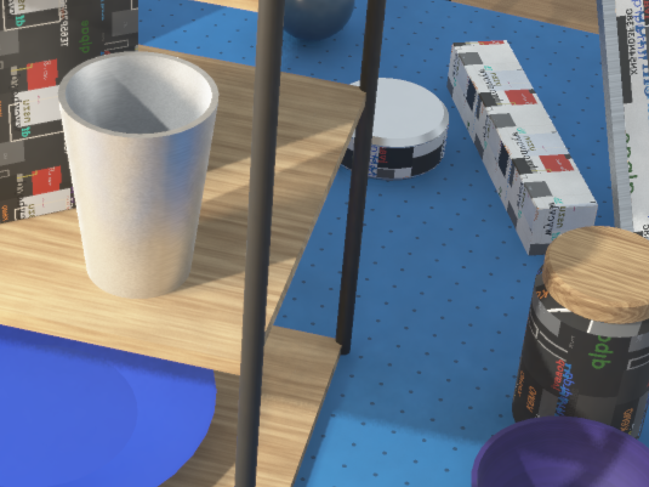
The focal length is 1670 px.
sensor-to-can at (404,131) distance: 1.140 m.
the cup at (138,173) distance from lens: 0.693 m.
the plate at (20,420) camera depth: 0.927 m.
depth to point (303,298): 1.047 m.
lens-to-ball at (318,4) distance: 1.250 m.
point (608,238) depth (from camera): 0.919 m.
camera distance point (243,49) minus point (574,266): 0.382 m.
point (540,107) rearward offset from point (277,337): 0.165 m.
